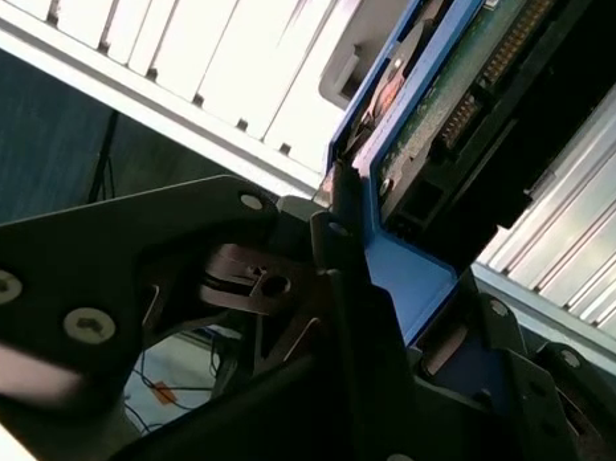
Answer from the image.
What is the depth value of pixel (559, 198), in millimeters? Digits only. 446
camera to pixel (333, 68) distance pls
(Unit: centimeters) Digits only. 41.0
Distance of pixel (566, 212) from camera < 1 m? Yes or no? yes
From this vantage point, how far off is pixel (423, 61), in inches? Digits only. 6.1
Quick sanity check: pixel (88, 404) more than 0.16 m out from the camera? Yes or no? no
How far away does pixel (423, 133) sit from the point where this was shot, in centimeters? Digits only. 13.1
